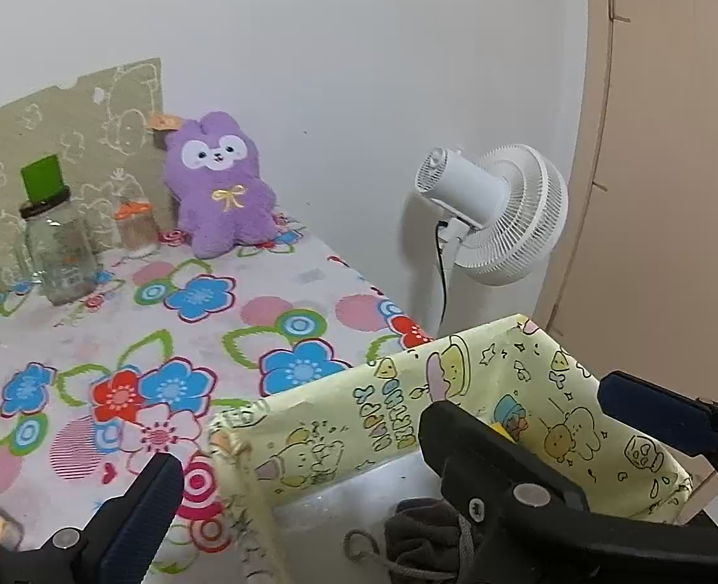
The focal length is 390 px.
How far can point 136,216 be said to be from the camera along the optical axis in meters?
0.471

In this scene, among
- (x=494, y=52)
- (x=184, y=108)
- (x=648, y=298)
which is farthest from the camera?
(x=648, y=298)

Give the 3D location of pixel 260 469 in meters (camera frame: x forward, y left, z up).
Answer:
(0.181, 0.050, -0.090)

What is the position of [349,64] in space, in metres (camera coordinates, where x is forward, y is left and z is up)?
(0.614, 0.008, 0.406)

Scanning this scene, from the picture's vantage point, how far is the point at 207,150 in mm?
487

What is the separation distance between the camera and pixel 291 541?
0.627 ft

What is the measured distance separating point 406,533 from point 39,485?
0.275 m

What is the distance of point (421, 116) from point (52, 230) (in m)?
0.679

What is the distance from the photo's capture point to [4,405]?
26.0cm

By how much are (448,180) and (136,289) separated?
0.505 m

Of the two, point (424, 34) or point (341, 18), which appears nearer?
point (341, 18)

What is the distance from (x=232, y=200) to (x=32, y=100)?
1.176 feet

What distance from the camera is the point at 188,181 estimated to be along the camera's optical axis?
0.476 metres

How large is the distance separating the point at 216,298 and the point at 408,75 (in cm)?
56.8

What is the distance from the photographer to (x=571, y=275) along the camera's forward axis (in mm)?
1128

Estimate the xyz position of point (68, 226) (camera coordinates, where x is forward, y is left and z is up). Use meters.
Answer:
(0.379, 0.347, 0.094)

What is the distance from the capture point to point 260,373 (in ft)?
1.049

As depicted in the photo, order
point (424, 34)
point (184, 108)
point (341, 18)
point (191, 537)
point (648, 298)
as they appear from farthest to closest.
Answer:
1. point (648, 298)
2. point (424, 34)
3. point (341, 18)
4. point (184, 108)
5. point (191, 537)

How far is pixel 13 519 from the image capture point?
169 mm

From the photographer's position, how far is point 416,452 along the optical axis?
24.6 centimetres

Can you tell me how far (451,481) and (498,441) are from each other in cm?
1.4

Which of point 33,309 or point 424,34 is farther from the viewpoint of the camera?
point 424,34
